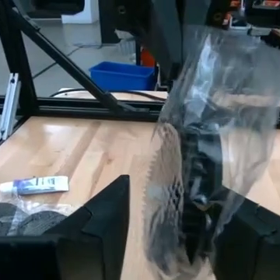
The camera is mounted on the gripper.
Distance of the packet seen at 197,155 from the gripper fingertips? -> 3.8 cm.
